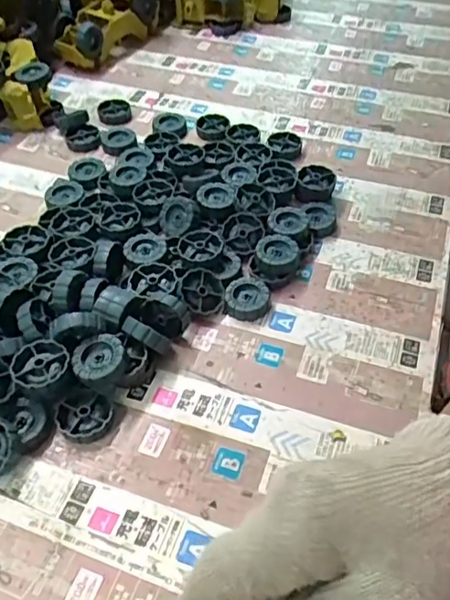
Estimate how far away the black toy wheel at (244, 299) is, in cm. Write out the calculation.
Edge pixels: (224, 300), (271, 300)
Actual span ≈ 4.0 cm
Span in pixels = 271 − 224 = 47 px
Focal length ≈ 550 px
Depth = focal length × actual span / span in pixels = 550 × 4.0 / 47 = 46.8 cm
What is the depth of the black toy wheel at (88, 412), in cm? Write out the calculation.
Edge pixels: (55, 415), (114, 415)
Actual span ≈ 4.2 cm
Span in pixels = 114 − 55 = 59 px
Depth = focal length × actual span / span in pixels = 550 × 4.2 / 59 = 39.2 cm
